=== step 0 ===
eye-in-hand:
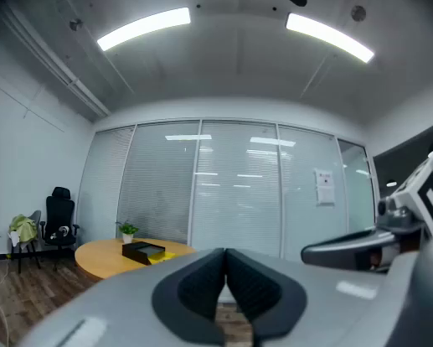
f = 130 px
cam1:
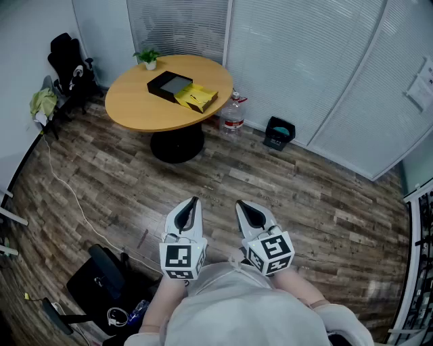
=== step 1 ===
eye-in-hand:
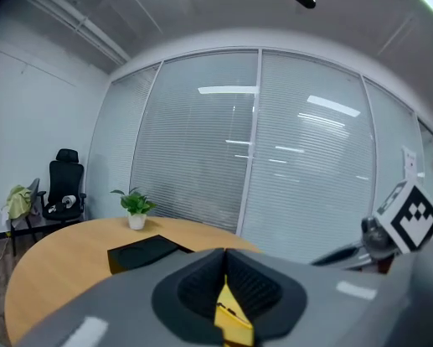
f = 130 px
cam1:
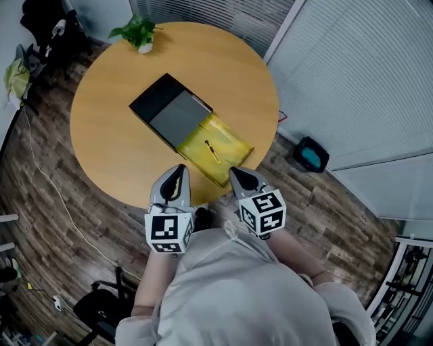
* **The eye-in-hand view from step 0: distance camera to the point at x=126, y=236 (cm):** 99
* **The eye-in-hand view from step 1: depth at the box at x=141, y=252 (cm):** 30
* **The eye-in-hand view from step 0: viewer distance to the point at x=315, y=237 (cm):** 128
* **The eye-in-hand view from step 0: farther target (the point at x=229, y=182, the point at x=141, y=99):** point at x=141, y=99
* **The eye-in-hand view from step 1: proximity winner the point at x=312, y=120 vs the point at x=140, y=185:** point at x=312, y=120
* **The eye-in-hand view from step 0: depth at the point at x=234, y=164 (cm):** 162
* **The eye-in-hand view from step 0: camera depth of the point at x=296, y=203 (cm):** 143
